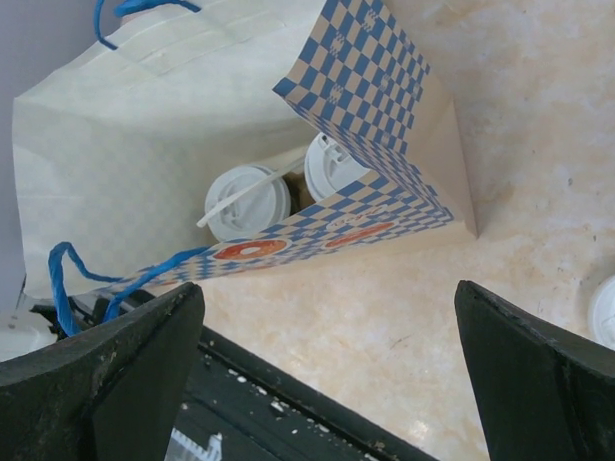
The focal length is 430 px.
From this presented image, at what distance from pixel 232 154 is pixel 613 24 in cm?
40.5

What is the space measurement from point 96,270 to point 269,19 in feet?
0.792

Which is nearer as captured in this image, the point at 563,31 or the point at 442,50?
the point at 563,31

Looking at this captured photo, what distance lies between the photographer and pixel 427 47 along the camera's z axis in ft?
1.536

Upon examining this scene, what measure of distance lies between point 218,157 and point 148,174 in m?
0.092

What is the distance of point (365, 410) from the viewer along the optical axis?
471mm

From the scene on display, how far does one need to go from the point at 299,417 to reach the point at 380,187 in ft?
1.265

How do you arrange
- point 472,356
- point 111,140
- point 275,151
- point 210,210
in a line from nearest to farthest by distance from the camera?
point 472,356
point 111,140
point 210,210
point 275,151

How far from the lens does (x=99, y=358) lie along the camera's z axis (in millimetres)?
87

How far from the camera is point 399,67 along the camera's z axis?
12.21 inches

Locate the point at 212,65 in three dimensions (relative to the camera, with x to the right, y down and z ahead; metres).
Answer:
(-0.071, -0.124, 0.330)

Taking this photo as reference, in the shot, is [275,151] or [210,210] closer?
[210,210]

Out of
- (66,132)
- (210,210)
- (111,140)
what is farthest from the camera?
(210,210)

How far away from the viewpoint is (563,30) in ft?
1.309

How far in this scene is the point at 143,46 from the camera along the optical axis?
304mm

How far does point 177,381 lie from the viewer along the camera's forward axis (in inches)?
5.02

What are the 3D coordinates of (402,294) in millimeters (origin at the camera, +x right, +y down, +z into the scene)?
(103, 69, 460)

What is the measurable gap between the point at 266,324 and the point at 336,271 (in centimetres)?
11.8

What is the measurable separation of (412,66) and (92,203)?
285 mm

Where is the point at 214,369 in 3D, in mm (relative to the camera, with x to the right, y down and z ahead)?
(-122, 184, 580)

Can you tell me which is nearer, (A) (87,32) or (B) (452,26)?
(B) (452,26)

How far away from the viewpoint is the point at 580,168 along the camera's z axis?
1.255 feet

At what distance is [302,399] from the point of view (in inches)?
20.25
